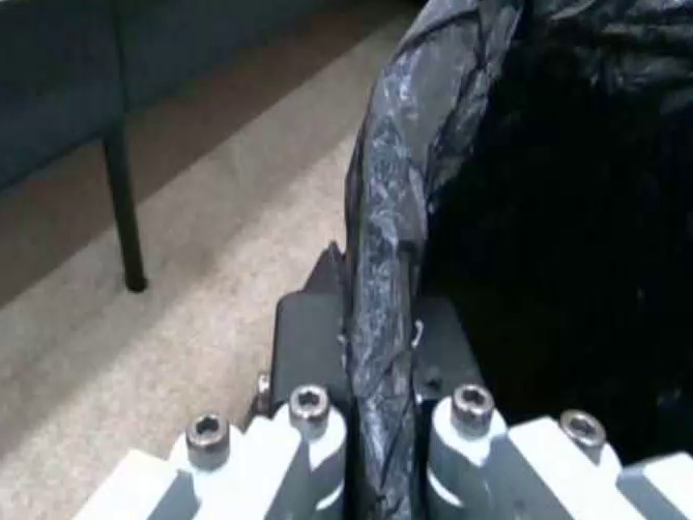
| 3D dist the spot at x=105, y=366 to the spot at x=229, y=451 | 54.2 centimetres |
| the spot at x=366, y=382–the spot at x=555, y=62 distance | 10.5 centimetres |
| the spot at x=105, y=366 or the spot at x=366, y=382 nearer camera | The spot at x=366, y=382 |
| the spot at x=229, y=451 z distance from camera | 8.8 centimetres |
| the spot at x=368, y=9 camera distance | 130.4 centimetres |
